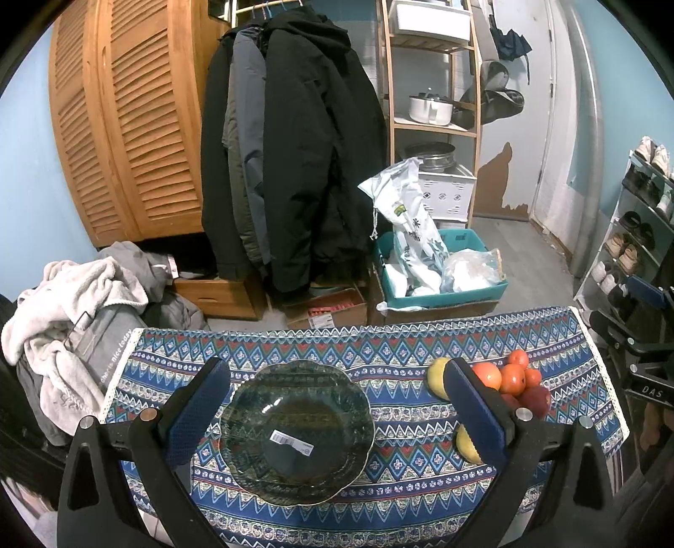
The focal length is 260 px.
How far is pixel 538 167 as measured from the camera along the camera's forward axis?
1.269 meters

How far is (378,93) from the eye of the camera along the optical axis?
789 millimetres

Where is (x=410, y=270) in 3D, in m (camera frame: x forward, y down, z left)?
(0.655, -0.036, -0.198)

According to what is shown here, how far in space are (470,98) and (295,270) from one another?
0.820 metres

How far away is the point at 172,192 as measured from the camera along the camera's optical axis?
0.632 metres

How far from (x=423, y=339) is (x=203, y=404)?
0.448 meters

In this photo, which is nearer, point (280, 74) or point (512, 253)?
point (280, 74)

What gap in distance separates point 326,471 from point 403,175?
0.661 meters

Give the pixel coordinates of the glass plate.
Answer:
(297, 430)

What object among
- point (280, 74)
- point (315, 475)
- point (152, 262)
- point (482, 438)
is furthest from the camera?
point (152, 262)

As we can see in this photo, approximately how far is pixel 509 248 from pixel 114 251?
1.932 metres

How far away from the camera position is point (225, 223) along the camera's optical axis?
0.611 metres

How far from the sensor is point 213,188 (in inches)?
22.09

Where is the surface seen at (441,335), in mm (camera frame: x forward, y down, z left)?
(468, 100, -207)

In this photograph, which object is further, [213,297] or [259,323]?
[259,323]

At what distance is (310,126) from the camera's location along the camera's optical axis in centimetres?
47.9

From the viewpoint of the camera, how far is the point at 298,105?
17.69 inches

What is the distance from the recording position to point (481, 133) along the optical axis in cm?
121.2

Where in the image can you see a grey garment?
[110, 342]
